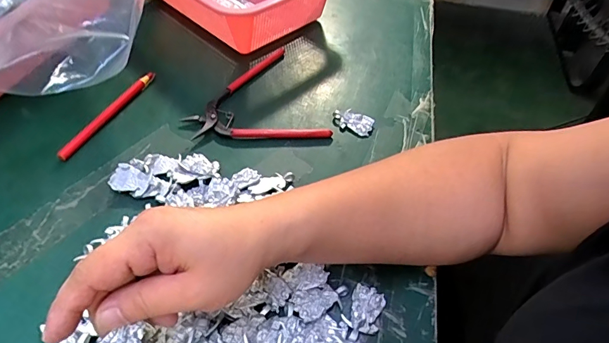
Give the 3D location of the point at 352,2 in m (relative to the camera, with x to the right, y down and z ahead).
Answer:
(0.070, -0.245, 0.594)

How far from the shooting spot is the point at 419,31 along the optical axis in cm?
54.4

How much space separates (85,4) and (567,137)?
42.5 cm

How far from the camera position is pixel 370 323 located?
11.50 inches

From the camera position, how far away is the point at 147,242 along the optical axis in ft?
0.696

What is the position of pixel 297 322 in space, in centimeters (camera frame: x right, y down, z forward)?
(-0.5, 10.5, 28.6)

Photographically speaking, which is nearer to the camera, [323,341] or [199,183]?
[323,341]

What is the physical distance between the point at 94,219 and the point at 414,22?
45.8 centimetres

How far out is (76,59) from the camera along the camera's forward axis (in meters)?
0.365

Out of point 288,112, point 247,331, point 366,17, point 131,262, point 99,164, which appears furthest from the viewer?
point 366,17

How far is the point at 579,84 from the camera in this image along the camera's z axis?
1692 mm

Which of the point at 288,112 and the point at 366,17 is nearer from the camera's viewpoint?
the point at 288,112

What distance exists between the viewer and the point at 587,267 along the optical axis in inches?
8.96

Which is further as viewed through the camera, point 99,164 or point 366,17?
point 366,17

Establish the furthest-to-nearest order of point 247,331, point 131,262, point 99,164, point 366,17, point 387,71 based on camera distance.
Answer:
point 366,17 → point 387,71 → point 99,164 → point 247,331 → point 131,262

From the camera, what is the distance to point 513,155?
0.305 metres

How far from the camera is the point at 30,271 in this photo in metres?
0.317

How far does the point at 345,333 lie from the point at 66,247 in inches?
9.05

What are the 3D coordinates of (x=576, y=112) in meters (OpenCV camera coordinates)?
(1.128, -0.243, 1.703)

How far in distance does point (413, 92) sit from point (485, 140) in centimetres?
16.2

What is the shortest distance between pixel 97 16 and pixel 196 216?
0.267 m

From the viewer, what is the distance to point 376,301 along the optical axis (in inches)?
11.85

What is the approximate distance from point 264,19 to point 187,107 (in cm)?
14.0
